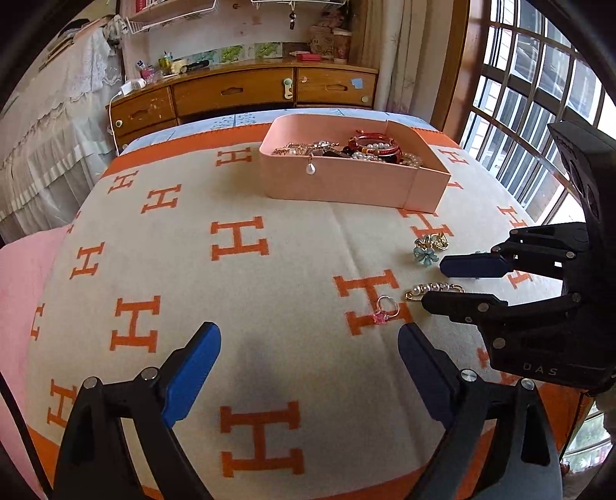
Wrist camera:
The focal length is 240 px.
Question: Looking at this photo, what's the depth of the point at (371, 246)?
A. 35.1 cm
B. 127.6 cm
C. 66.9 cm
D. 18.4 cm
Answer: D

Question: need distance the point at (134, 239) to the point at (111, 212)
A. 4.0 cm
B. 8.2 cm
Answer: B

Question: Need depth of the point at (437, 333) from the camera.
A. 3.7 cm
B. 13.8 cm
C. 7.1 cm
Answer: B

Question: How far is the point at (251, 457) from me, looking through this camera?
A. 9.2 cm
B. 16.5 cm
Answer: A

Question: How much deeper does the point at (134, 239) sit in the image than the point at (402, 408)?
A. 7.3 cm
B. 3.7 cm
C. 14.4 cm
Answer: A

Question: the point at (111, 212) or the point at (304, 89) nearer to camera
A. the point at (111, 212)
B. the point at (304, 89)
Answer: A

